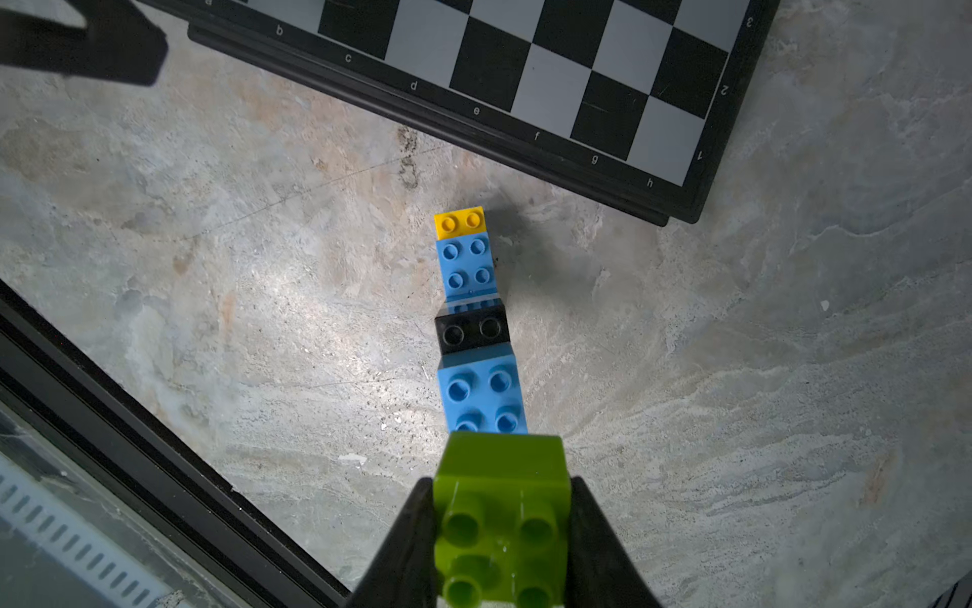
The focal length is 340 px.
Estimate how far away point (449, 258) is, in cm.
20.8
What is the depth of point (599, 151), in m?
0.235
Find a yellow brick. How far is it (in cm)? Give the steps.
Pixel: (460, 222)
Opposite edges: (435, 227), (484, 218)
Size in pixels = sqrt((484 - 435)^2 + (227 - 218)^2) = 50 px
True size: about 3.1 cm
Depth = focal length * true size / size in pixels = 340 * 3.1 / 50 = 21.1 cm
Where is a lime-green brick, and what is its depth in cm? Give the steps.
Pixel: (501, 490)
Opposite edges: (438, 519), (567, 519)
Size in pixels = 567 - 438 = 129 px
True size: about 2.9 cm
Depth = focal length * true size / size in pixels = 340 * 2.9 / 129 = 7.6 cm
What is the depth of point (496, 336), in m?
0.163
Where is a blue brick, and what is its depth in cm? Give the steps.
Pixel: (477, 374)
Opposite edges: (442, 400), (520, 387)
Size in pixels = sqrt((520 - 442)^2 + (400 - 387)^2) = 79 px
True size: about 3.3 cm
Depth = focal length * true size / size in pixels = 340 * 3.3 / 79 = 14.2 cm
